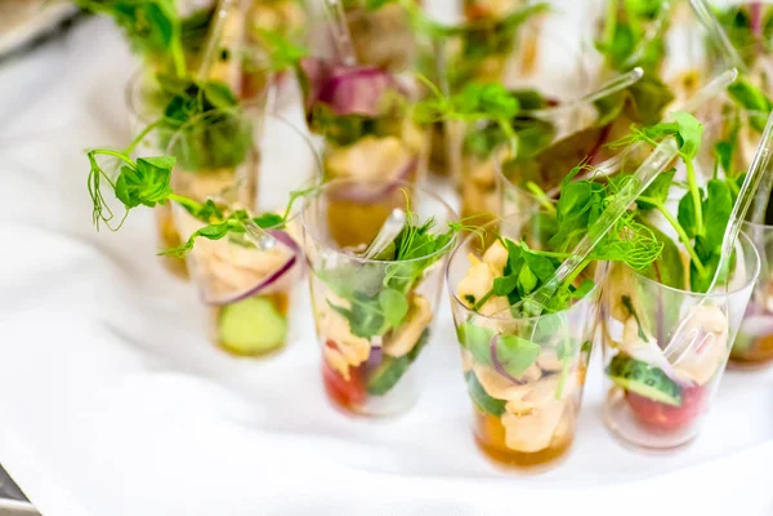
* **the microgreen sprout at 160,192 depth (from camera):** 47.5 centimeters.
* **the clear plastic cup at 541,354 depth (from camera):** 48.1 centimeters.
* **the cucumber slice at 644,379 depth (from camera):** 50.6 centimeters.
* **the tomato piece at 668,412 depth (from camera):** 51.0 centimeters.
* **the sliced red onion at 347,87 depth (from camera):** 59.1 centimeters.
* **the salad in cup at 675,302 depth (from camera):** 48.7 centimeters.
